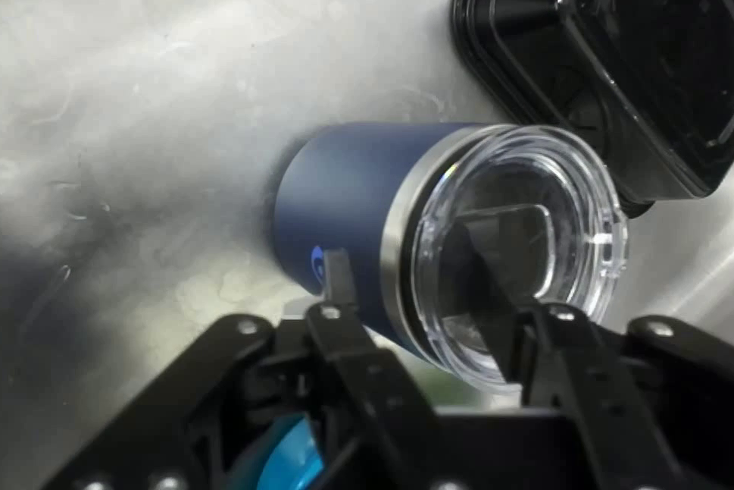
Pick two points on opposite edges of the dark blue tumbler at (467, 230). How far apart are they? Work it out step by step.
True size ≈ 13.7 cm
Edges: (305, 144), (606, 303)
Size in pixels = sqrt((606 - 305)^2 + (303 - 144)^2) = 340 px
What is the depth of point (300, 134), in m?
0.262
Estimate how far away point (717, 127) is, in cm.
32.7
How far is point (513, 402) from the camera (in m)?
0.352
